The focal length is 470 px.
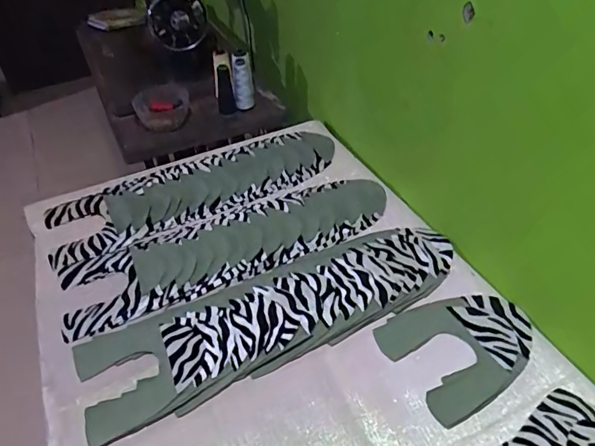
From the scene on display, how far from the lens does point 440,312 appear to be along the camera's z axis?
2.194ft

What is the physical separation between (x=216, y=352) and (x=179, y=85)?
0.735 metres

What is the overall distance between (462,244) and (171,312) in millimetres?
466

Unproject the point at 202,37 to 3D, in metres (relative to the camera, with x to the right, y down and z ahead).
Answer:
(-0.245, -0.481, 1.206)

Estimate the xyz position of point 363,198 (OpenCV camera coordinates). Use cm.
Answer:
(12.0, -4.5, 86.1)

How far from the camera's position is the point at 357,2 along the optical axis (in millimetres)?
1136

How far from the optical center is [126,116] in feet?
3.467

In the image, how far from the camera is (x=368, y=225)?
81.1cm

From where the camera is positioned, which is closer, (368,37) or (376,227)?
(376,227)

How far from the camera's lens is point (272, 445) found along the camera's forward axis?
537 mm

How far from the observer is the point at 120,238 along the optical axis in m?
0.779

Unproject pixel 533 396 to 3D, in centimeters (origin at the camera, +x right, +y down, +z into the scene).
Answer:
(28.2, 20.7, 57.3)

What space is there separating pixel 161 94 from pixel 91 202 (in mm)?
418

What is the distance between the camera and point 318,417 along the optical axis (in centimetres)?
56.0

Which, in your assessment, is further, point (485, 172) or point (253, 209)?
point (253, 209)

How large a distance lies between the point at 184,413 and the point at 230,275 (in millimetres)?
219

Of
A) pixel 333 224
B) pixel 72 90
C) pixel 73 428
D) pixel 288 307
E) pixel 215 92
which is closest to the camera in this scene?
pixel 73 428

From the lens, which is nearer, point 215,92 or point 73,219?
point 73,219

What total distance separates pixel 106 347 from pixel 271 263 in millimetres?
267

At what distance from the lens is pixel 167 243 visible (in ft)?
2.564

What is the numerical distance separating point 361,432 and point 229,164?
56.9 centimetres

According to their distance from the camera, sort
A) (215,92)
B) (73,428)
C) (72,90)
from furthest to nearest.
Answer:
1. (72,90)
2. (215,92)
3. (73,428)

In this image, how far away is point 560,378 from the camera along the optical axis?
58.6 centimetres
